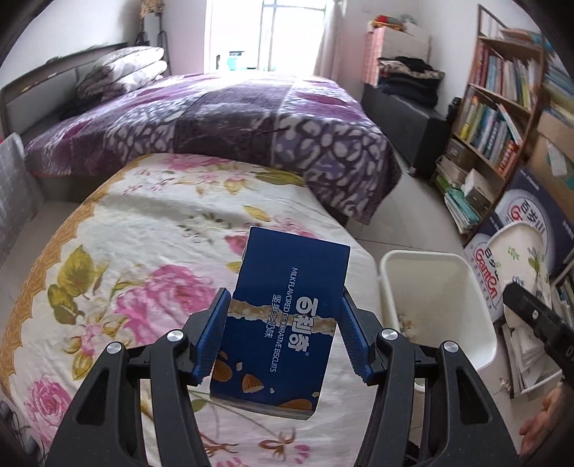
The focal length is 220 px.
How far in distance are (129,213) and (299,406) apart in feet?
1.322

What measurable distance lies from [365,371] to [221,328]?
6.5 cm

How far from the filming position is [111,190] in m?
0.366

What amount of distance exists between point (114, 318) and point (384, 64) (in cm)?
197.9

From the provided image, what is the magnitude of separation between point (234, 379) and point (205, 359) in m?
0.027

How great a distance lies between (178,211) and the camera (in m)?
0.339

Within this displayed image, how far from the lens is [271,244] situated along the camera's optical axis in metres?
0.112

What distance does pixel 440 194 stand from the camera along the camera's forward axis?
100.7 cm

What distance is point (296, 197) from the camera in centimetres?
40.8

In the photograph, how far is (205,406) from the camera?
0.164 meters

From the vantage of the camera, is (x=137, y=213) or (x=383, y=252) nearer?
(x=137, y=213)

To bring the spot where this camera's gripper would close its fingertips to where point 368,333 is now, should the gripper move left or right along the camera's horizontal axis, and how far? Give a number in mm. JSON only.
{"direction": "right", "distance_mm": 34}

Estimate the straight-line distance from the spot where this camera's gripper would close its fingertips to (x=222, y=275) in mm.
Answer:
164

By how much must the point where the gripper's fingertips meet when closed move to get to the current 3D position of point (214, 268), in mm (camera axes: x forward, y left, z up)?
(150, 90, -5)

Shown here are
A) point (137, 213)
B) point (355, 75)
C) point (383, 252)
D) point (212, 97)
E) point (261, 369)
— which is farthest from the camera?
point (355, 75)

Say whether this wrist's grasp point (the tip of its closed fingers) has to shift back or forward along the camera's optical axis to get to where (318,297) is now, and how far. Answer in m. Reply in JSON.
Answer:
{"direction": "back", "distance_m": 0.027}

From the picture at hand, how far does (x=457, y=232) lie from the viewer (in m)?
0.804

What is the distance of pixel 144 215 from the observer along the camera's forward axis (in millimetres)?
334

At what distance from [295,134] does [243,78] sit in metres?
0.878

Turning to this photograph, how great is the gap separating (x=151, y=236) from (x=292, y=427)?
1.058 feet

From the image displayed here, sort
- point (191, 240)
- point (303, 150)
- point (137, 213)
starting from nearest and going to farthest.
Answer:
point (191, 240) → point (137, 213) → point (303, 150)

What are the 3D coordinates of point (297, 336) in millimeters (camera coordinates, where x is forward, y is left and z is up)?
(96, -7, -46)

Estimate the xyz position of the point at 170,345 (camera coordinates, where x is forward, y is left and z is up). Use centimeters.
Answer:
(6.5, 4.0, -3.9)

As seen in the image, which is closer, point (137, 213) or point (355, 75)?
point (137, 213)

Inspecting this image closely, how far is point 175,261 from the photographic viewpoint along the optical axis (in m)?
0.280

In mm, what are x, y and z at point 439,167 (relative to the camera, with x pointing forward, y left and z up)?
(930, -848, 381)

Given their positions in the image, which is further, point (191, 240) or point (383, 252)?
point (383, 252)
